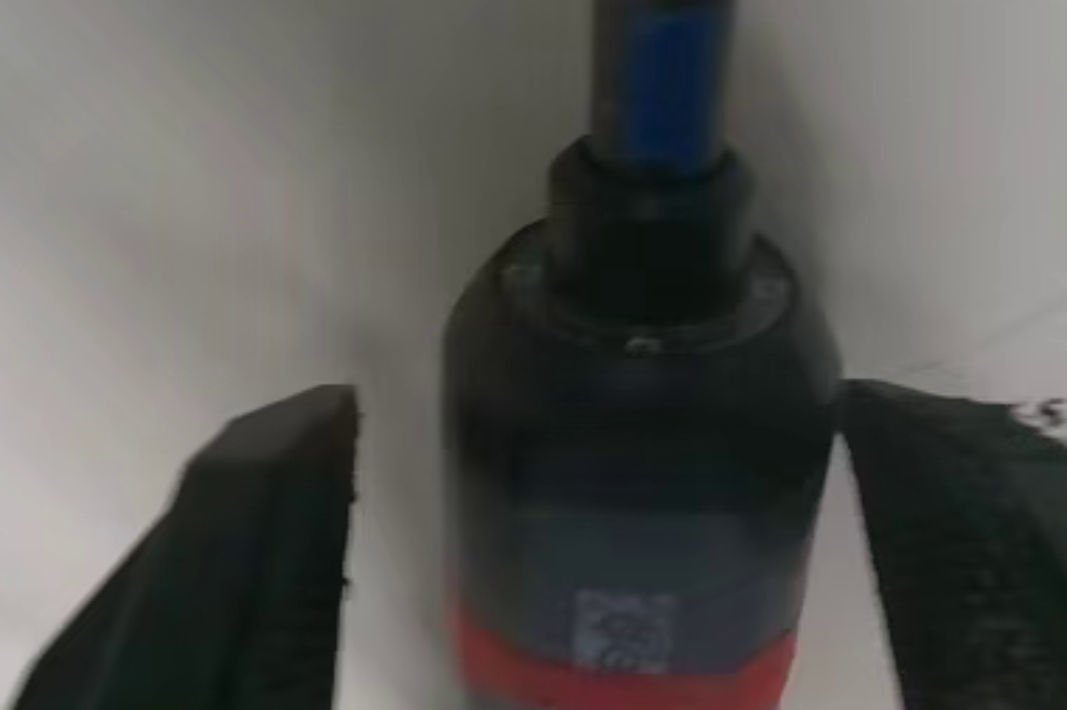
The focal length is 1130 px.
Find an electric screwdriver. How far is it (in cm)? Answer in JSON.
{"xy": [638, 355], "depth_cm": 8.1}
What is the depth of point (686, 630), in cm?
8.9
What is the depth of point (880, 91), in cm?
8.9
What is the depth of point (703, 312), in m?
0.082
